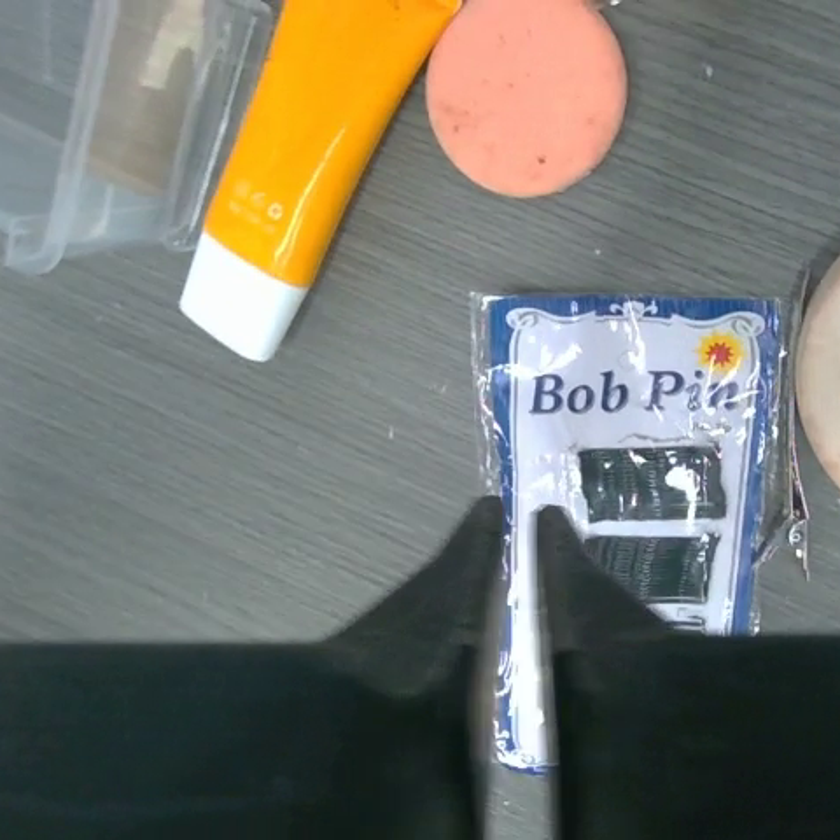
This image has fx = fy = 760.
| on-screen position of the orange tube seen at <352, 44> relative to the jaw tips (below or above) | above |
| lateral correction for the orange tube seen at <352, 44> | left |
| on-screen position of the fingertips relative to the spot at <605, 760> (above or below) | above |
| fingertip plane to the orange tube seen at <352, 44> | 119 millimetres |
